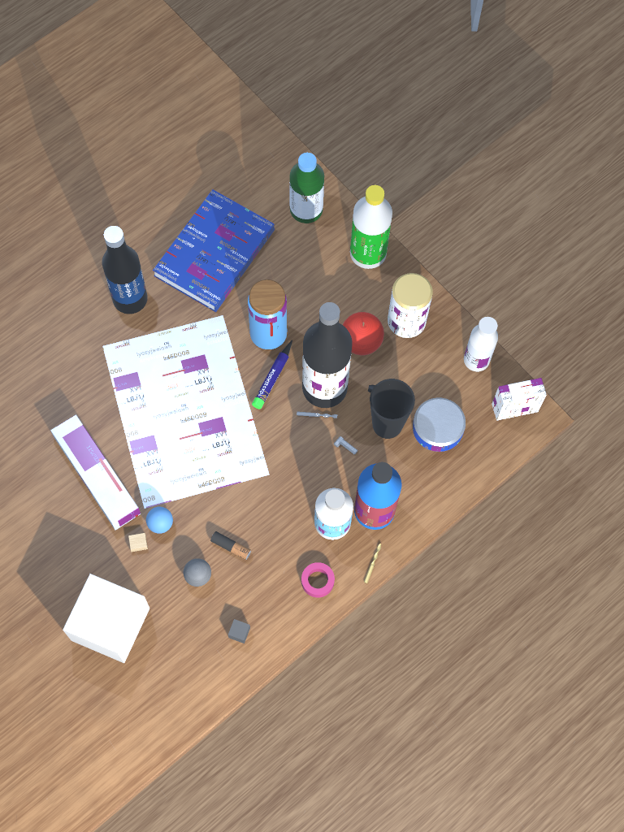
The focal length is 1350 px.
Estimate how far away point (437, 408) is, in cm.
222.2
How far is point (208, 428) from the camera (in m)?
2.241
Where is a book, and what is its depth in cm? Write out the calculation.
Pixel: (214, 250)
Opposite edges: (183, 228), (244, 271)
Apparent span = √((244 − 183)² + (271 − 228)²) = 75 px
Actual span ≈ 13.4 cm
Distance from the camera = focal length × actual span ÷ apparent span = 1350 × 13.4 ÷ 75 = 241.2 cm
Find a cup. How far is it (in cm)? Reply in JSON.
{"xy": [391, 406], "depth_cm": 223.5}
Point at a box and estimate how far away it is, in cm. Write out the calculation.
Pixel: (95, 472)
Opposite edges: (62, 423), (128, 521)
Apparent span = √((128 − 62)² + (521 − 423)²) = 118 px
Actual span ≈ 19.7 cm
Distance from the camera = focal length × actual span ÷ apparent span = 1350 × 19.7 ÷ 118 = 225.4 cm
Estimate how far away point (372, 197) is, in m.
2.164
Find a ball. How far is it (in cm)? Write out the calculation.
Pixel: (159, 520)
Opposite edges: (146, 520), (172, 520)
Apparent span = 172 − 146 = 26 px
Actual span ≈ 4.1 cm
Distance from the camera = focal length × actual span ÷ apparent span = 1350 × 4.1 ÷ 26 = 212.9 cm
